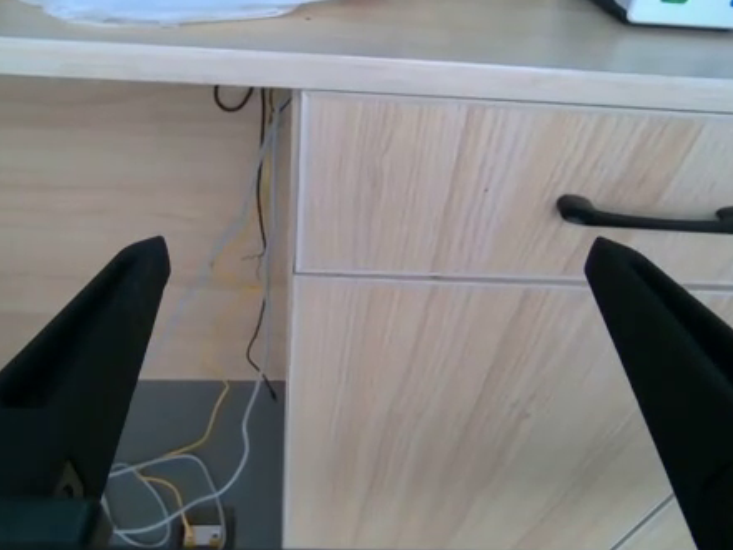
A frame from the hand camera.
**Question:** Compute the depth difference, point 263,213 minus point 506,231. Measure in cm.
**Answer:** It's 59.2 centimeters farther away.

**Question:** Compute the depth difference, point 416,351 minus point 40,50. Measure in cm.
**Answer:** It's 18.2 centimeters farther away.

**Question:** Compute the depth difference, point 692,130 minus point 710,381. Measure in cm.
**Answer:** It's 21.1 centimeters farther away.

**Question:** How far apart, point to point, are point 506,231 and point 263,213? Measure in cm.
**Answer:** It's about 65.2 centimeters.

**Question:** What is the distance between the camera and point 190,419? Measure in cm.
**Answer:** Somewhere near 117.7 centimeters.

